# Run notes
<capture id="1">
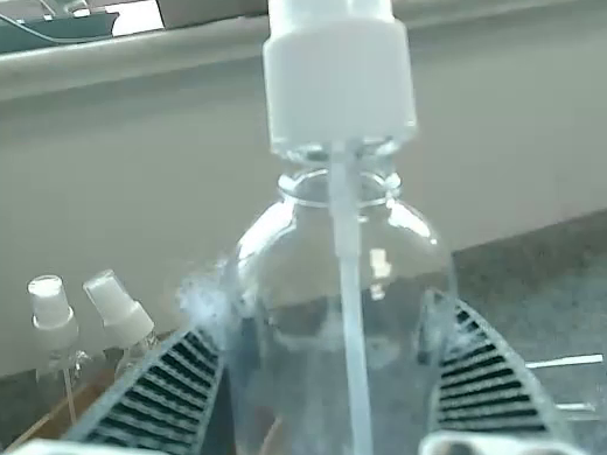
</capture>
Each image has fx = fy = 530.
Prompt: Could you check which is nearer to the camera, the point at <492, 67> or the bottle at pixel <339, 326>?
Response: the bottle at pixel <339, 326>

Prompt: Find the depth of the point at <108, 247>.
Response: 45.8 cm

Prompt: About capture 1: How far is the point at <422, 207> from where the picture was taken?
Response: 52.8 cm

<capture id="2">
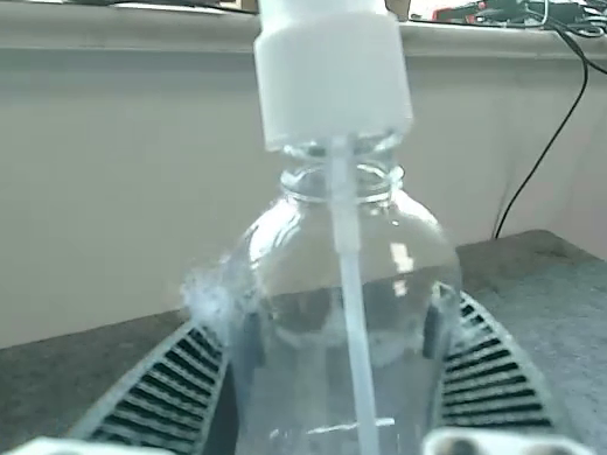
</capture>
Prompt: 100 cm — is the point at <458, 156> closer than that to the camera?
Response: yes

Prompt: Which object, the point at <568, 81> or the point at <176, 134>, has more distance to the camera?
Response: the point at <568, 81>

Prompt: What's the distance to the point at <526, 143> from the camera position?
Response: 66.0 cm

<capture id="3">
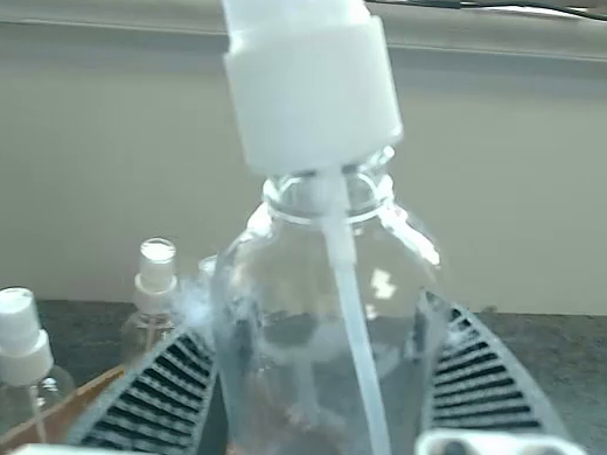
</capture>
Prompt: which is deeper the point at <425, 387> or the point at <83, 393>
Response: the point at <83, 393>

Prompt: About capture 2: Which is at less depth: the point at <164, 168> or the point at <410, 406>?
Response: the point at <410, 406>

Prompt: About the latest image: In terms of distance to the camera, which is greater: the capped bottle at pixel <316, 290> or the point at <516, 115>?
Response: the point at <516, 115>

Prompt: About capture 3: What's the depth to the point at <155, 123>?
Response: 41.0 cm

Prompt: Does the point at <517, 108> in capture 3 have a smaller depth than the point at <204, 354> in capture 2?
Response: no

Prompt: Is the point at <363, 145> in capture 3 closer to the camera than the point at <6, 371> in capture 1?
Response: yes

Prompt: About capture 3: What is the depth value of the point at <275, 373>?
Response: 9.0 cm

